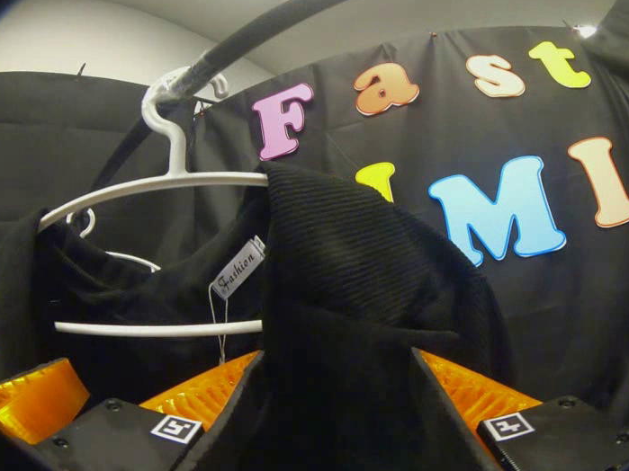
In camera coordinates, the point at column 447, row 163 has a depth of 71 centimeters.
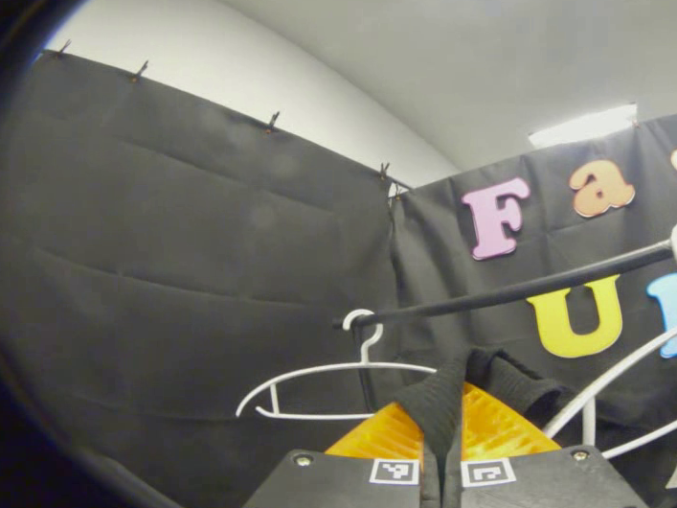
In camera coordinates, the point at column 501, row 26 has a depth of 137 centimeters.
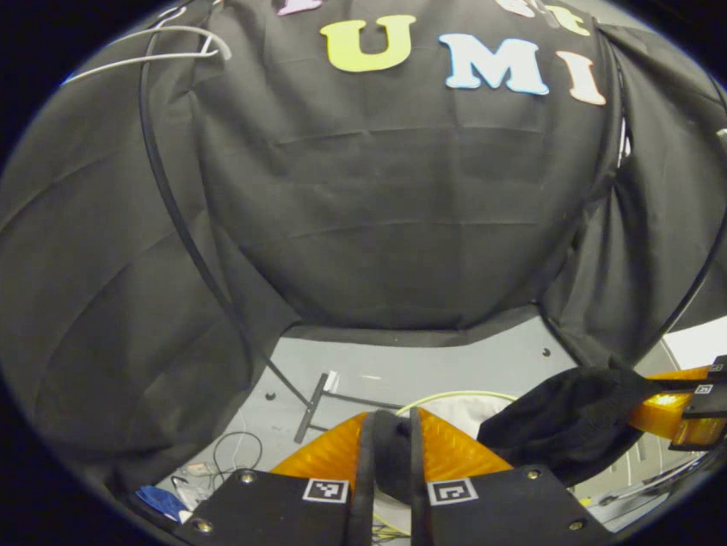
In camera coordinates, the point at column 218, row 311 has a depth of 98 centimeters.
